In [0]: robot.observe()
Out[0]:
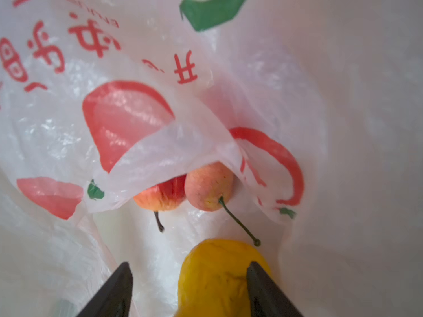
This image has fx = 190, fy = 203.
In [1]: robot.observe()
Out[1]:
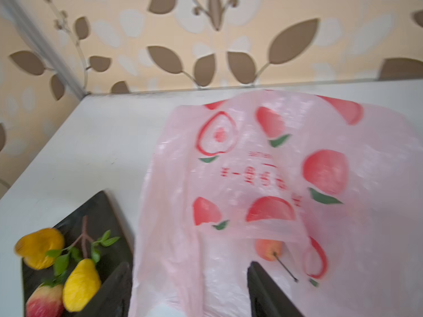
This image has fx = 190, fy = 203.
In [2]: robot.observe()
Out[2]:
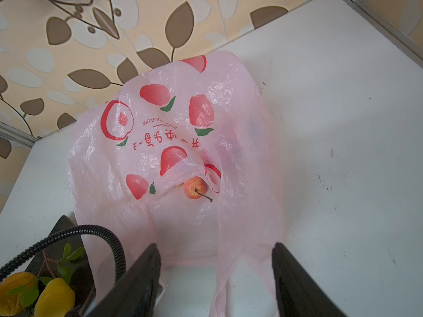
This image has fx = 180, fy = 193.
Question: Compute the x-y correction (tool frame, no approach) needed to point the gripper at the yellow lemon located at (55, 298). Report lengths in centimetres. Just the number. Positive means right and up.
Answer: -25.5, -24.7

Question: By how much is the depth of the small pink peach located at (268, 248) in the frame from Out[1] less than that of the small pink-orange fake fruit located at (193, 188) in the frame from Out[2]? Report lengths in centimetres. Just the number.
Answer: 4.4

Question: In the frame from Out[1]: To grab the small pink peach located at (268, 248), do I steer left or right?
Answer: right

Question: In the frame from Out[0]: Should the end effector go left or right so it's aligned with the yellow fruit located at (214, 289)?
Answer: right

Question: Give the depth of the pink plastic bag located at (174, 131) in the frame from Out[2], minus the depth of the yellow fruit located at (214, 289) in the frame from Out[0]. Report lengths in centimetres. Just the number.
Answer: 19.8

